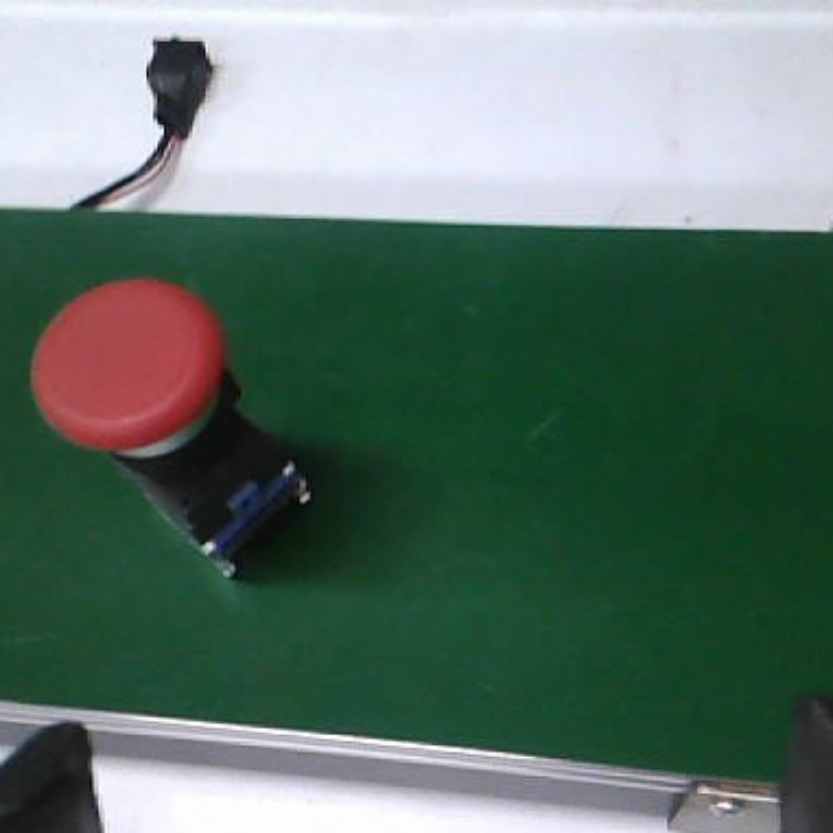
Which side of the image centre is crowded by the red button at (127, 359), left or right?
left
Sweeping right in the camera image, does the gripper travel away from or toward the red button at (127, 359)?
away from
